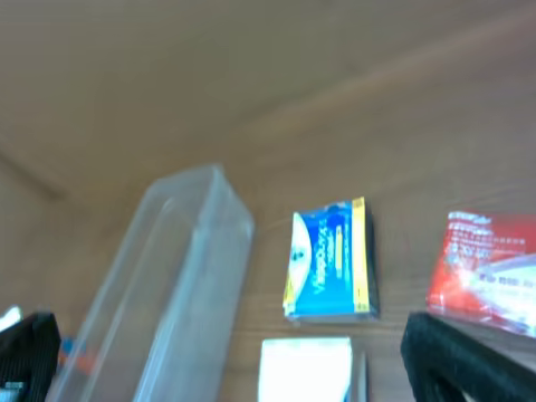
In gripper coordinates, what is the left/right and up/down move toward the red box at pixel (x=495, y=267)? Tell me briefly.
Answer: Go 19.4 centimetres right and 8.1 centimetres down.
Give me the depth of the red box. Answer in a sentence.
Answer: The distance between the camera and the red box comes out to 25.9 centimetres.
